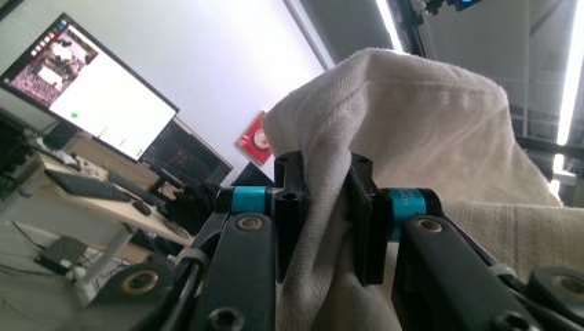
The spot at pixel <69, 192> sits 1.06 m from the camera.
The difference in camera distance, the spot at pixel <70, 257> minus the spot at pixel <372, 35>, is -1.55 m.
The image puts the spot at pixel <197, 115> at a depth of 3.06 m.
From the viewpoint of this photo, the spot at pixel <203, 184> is 1.68 m away.
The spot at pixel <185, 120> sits 3.00 m from the camera.
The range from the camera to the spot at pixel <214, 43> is 2.98 m.
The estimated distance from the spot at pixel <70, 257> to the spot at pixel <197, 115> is 1.66 m.
